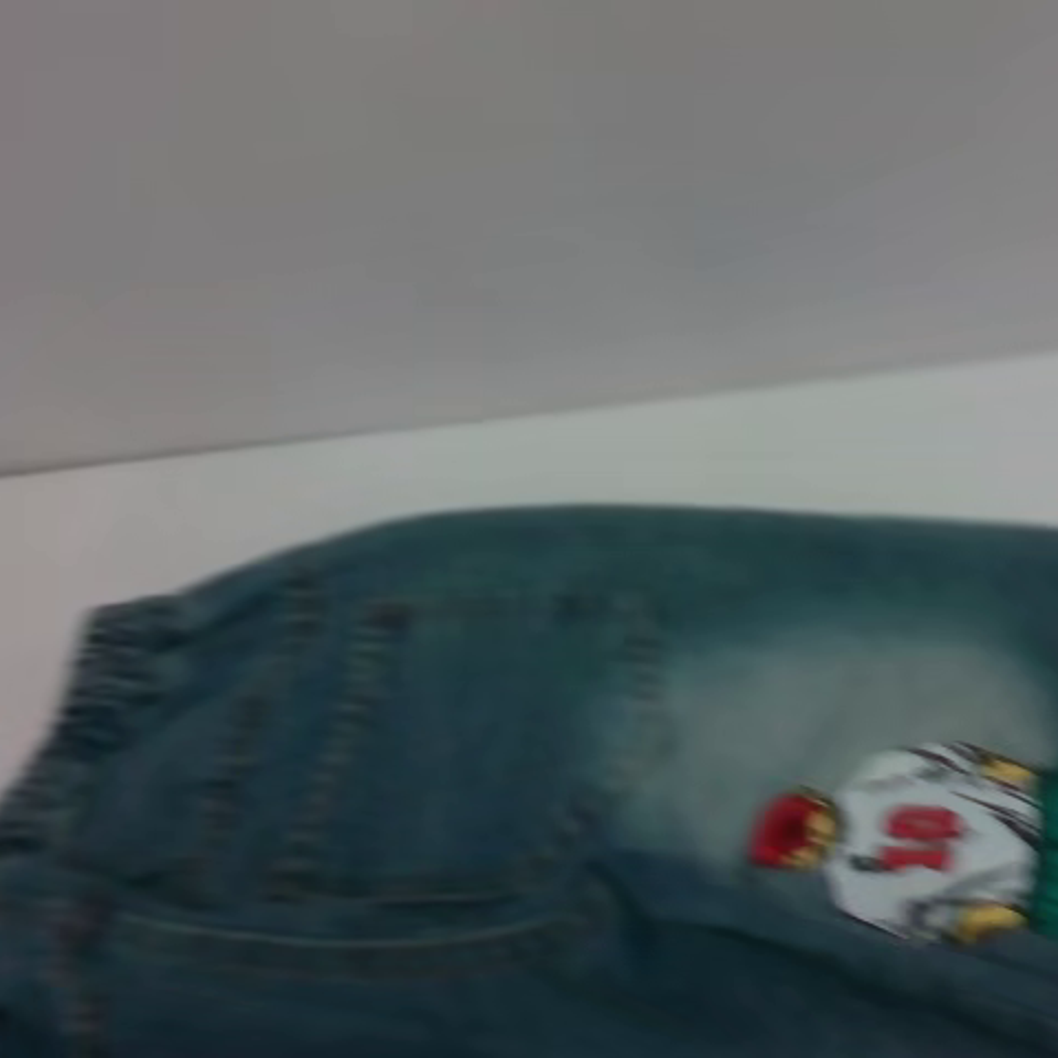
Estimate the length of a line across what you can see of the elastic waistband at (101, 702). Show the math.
Real span ≈ 11.3 cm
Edge pixels: (28, 852), (153, 597)
Span in the image = √((153 - 28)² + (852 - 597)²) = 284 px
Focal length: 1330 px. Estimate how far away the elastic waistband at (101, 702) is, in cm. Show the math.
Depth = focal length · real span / span in the image = 1330 · 11.3 / 284 = 52.9 cm
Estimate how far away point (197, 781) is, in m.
0.498
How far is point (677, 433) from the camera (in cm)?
54.0
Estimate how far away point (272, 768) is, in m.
0.490
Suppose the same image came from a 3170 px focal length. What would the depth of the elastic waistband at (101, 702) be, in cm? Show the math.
Depth = focal length · real span / span in the image = 3170 · 11.3 / 284 = 126.1 cm
